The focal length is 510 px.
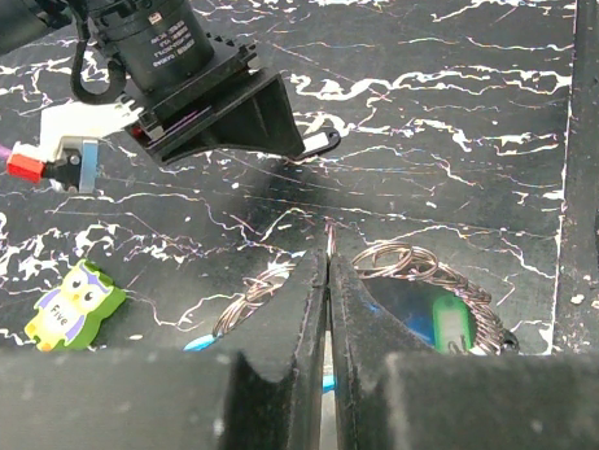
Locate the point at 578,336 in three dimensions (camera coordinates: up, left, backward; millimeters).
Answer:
(-70, -174, -306)

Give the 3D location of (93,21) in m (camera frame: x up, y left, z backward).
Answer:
(0.118, 0.118, -0.295)

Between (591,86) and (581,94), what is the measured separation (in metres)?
0.011

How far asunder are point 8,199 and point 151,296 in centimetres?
21.8

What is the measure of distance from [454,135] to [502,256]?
0.355ft

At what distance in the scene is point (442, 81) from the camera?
422mm

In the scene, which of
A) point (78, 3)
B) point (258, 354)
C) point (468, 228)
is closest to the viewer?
point (258, 354)

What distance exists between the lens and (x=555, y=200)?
344mm

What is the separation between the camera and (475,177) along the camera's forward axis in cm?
37.2

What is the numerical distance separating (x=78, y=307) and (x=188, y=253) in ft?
0.303

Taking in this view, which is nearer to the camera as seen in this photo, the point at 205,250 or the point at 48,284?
the point at 205,250

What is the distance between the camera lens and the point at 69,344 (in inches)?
15.63

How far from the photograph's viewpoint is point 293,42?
0.500 meters

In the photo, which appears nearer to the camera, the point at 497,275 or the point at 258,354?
the point at 258,354

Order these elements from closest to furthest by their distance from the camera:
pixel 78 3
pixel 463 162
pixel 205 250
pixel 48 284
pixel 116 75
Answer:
pixel 78 3
pixel 116 75
pixel 463 162
pixel 205 250
pixel 48 284

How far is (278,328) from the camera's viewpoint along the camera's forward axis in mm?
89

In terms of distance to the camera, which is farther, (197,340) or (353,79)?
(353,79)

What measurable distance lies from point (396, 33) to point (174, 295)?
306 millimetres

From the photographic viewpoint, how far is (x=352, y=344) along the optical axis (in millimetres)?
82

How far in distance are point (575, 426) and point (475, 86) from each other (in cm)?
42.0

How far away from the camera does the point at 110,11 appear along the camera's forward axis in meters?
0.284

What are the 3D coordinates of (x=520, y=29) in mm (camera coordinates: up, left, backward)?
(170, -193, -421)

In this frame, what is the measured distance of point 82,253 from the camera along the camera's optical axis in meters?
0.457
